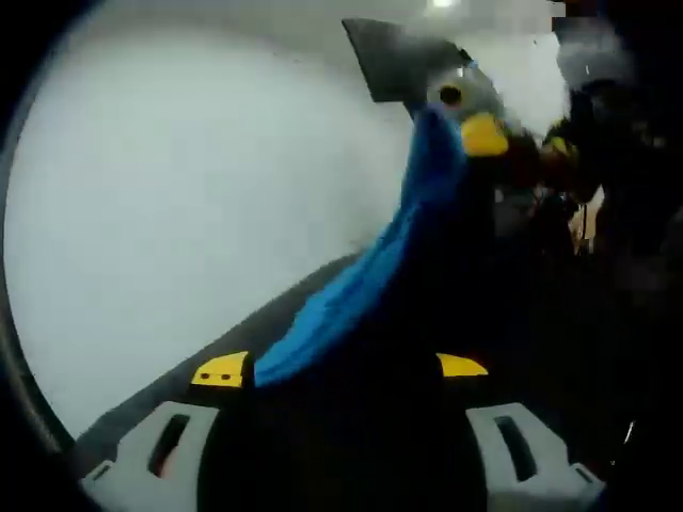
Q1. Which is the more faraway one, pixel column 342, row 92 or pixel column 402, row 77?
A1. Pixel column 342, row 92.

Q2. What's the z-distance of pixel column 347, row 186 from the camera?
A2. 119.6 cm.

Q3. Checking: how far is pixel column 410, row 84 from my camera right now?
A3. 56.4 cm.

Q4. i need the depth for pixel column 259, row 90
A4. 87.4 cm.

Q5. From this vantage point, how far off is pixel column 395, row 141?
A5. 204.9 cm.

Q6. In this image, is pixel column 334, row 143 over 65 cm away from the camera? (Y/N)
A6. Y.

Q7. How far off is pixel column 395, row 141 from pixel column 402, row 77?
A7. 164.4 cm.

